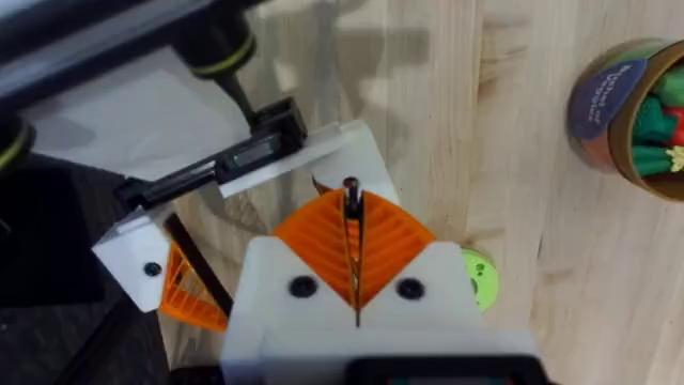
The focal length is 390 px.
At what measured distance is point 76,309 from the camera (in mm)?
1483

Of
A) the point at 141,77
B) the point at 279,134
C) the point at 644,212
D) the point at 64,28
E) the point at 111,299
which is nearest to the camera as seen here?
the point at 64,28

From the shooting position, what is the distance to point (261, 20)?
0.355m

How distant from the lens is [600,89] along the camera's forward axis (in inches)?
14.00

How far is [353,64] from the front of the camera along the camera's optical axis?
373 millimetres

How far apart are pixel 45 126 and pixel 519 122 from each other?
1.301 ft

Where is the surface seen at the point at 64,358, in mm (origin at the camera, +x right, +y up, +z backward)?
(-1133, -691, -1566)

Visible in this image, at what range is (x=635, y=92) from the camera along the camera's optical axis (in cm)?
31.4

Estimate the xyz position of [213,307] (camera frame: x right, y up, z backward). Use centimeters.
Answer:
(-9.0, -8.1, -26.2)

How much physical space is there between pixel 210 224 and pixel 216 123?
0.279m

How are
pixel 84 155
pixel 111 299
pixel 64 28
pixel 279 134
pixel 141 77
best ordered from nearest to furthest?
pixel 64 28
pixel 141 77
pixel 84 155
pixel 279 134
pixel 111 299

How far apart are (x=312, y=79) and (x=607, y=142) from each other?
0.891 ft

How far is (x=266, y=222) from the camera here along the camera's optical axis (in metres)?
0.423

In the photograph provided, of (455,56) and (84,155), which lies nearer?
(84,155)

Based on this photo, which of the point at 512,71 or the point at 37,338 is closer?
the point at 512,71

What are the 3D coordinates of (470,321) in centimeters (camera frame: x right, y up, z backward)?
(4.0, -4.4, -12.8)

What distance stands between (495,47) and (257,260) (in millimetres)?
331

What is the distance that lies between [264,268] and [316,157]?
7.9 centimetres

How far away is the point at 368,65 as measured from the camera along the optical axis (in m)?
0.374

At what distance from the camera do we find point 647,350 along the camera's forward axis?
52.1cm

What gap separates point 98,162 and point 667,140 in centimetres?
42.1

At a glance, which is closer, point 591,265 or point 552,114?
point 552,114

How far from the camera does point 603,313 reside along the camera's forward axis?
49.6 centimetres
